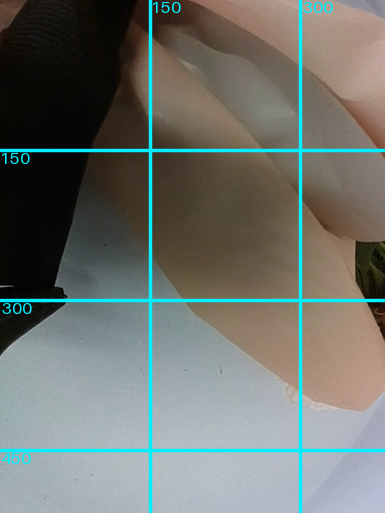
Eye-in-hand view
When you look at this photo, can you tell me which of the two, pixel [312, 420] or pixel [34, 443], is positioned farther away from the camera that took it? Pixel [312, 420]
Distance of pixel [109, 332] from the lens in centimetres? 12.7 cm
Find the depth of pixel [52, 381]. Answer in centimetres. 12.0 cm
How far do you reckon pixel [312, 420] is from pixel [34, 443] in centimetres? 24.1 cm
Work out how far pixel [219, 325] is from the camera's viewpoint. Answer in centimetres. 15.2 cm
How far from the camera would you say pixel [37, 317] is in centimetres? 7.7 cm
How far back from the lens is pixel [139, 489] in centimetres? 15.7 cm
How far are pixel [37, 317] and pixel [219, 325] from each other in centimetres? 10.1 cm
